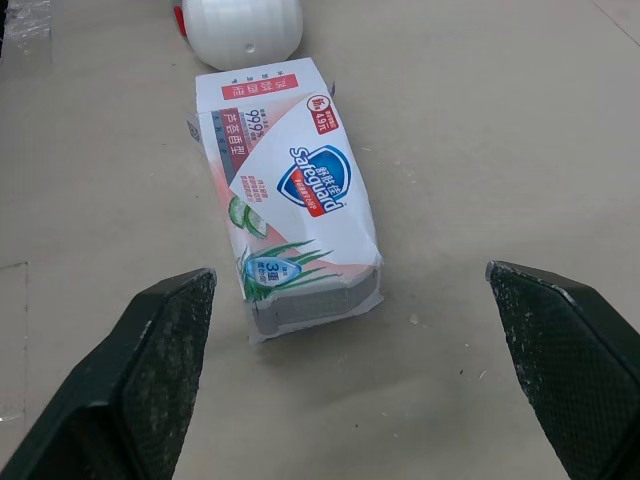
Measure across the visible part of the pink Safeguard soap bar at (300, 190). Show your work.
Actual size ≈ 5.1 cm
Endpoints: (226, 209), (360, 176)
Apparent size = √((360 - 226)² + (209 - 176)²) = 138 px
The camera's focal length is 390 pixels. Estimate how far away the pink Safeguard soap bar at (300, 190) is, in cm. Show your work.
Distance from the camera = focal length · actual size / apparent size = 390 · 5.1 / 138 = 14.4 cm
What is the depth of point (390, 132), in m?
0.201
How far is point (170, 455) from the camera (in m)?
0.070
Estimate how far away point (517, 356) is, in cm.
8.9
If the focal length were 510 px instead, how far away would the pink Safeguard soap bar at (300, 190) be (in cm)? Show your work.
Distance from the camera = focal length · actual size / apparent size = 510 · 5.1 / 138 = 18.8 cm
